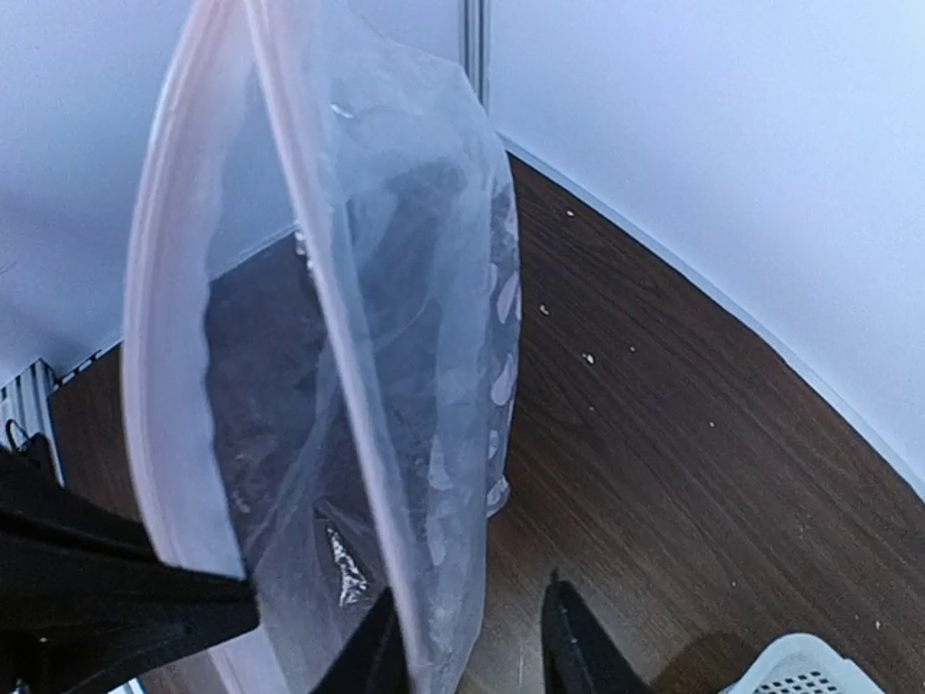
To be aimed dead at the white perforated basket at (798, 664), I should move in my camera view down.
Depth-wise, along the approach, the white perforated basket lies in front of the fingers by 62 millimetres.
With respect to the fingers, the white perforated basket is located on the right.
